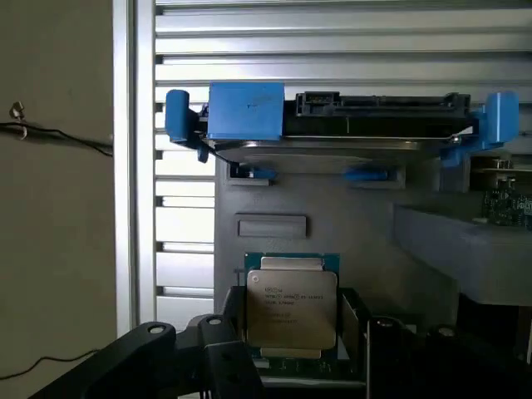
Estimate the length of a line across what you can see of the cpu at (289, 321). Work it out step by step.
True size ≈ 4.2 cm
Edge pixels: (289, 357), (291, 257)
Size in pixels = √((291 − 289)² + (357 − 257)²) = 100 px
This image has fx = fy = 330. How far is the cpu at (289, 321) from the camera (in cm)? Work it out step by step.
Distance from the camera = focal length × true size / size in pixels = 330 × 4.2 / 100 = 13.9 cm
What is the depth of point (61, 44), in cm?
111.8
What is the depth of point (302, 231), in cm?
25.2
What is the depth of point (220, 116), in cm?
11.0
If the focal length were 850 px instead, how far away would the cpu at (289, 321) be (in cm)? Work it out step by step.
Distance from the camera = focal length × true size / size in pixels = 850 × 4.2 / 100 = 35.7 cm
